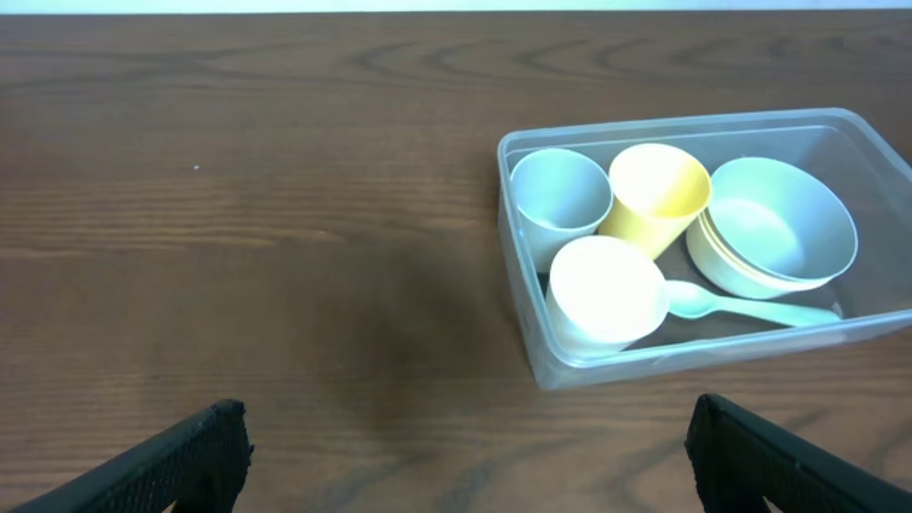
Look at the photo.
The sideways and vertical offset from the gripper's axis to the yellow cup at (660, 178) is 0.16 m right and 0.04 m down.
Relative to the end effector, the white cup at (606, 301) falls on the right.
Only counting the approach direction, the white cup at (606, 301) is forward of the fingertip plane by 0.18 m.
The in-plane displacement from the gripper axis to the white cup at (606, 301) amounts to 0.09 m right and 0.08 m down.
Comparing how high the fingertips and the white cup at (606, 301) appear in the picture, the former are lower.
